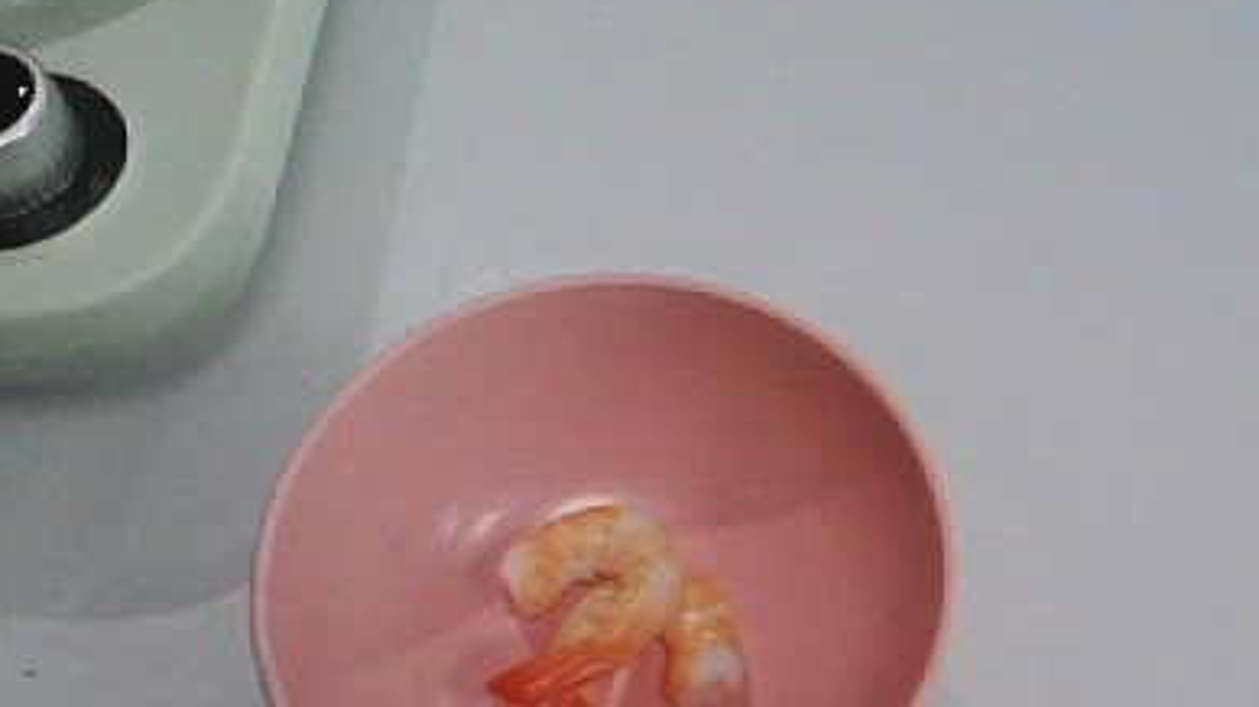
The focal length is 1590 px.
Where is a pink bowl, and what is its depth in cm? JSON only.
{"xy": [686, 403], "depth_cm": 35.5}
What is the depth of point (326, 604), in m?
0.32
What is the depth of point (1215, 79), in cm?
45.4
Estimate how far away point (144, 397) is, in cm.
39.7
